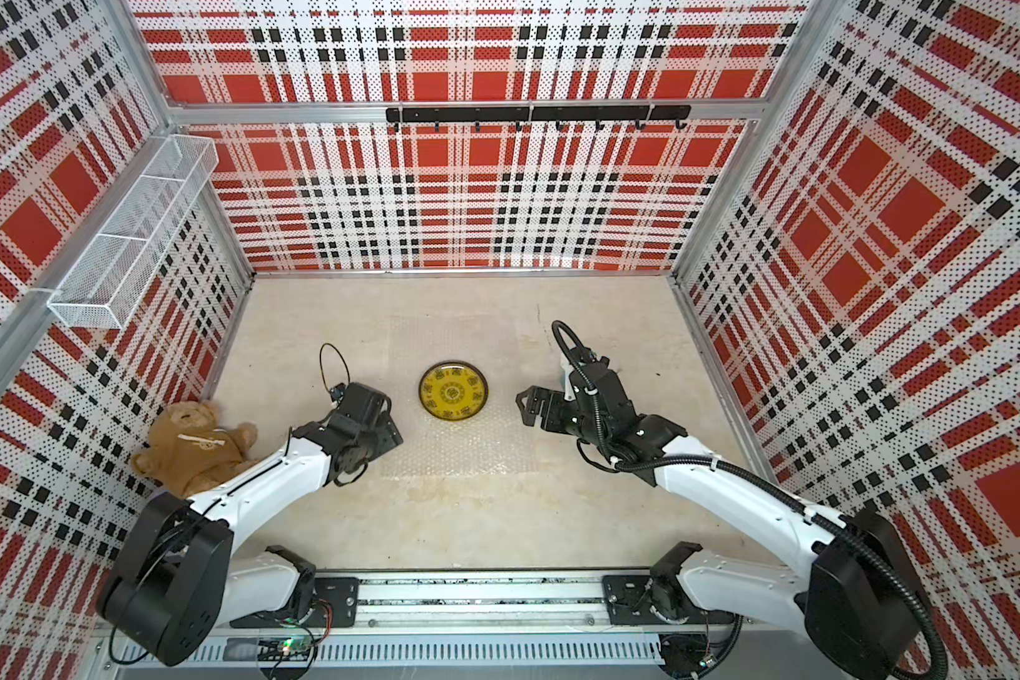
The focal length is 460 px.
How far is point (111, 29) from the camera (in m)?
0.779
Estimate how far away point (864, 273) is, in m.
0.729
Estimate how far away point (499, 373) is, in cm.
105.0
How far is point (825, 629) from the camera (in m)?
0.435
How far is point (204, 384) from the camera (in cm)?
107.5
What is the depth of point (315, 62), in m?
0.853
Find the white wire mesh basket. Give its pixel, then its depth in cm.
(96, 291), 69.1 cm
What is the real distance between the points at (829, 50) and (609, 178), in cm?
41.9
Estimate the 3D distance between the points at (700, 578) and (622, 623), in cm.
19.1
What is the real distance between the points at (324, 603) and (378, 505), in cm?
17.3
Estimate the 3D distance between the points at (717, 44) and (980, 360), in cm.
63.3
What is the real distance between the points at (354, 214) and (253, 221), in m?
0.255
